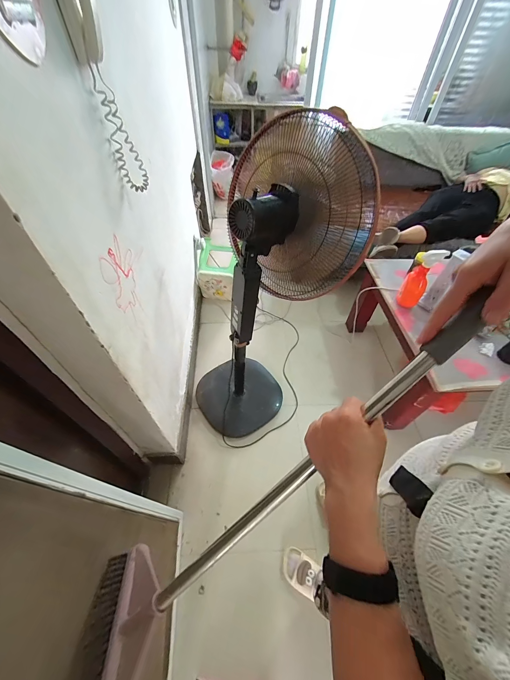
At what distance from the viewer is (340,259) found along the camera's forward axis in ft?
3.026

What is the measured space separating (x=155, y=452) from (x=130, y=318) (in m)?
0.647

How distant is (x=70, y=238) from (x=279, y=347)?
129.9 cm

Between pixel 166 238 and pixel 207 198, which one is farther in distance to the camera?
pixel 207 198

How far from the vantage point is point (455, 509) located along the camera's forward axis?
0.210 m

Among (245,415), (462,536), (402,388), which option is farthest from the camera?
(245,415)

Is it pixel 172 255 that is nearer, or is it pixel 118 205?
pixel 118 205

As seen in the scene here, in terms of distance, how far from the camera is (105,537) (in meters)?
0.623

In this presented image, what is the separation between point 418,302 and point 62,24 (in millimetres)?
1477

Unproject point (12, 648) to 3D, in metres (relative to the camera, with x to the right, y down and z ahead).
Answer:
(-0.383, 0.487, 0.427)

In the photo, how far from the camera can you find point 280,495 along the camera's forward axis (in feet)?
1.180

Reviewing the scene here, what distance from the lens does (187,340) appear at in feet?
4.801

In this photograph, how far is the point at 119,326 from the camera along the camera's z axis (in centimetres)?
66.8

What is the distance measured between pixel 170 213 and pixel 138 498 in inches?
56.50

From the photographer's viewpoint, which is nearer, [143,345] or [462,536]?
[462,536]

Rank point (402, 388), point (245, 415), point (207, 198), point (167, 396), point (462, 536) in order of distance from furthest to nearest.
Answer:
point (207, 198)
point (245, 415)
point (167, 396)
point (402, 388)
point (462, 536)

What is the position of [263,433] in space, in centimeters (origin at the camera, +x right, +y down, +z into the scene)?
(4.0, 46.1, 134.0)

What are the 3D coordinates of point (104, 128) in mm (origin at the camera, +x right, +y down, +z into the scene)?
(-353, -496, 633)

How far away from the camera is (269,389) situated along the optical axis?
4.859 ft

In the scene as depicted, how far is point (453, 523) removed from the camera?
0.203 meters

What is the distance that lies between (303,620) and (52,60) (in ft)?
5.284

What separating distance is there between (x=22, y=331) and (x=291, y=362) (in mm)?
1294

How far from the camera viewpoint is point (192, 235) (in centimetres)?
183.2
